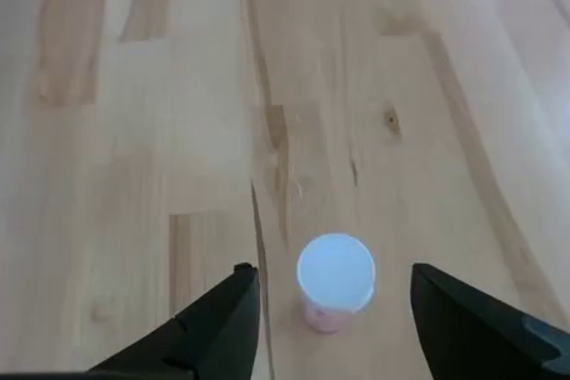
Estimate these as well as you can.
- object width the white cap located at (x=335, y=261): 2.5 cm
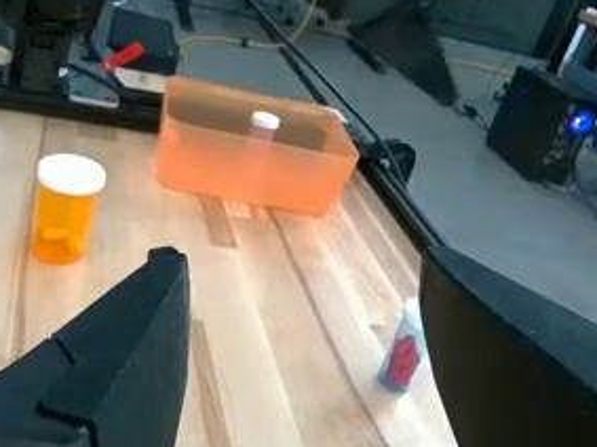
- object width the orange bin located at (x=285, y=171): 17.4 cm
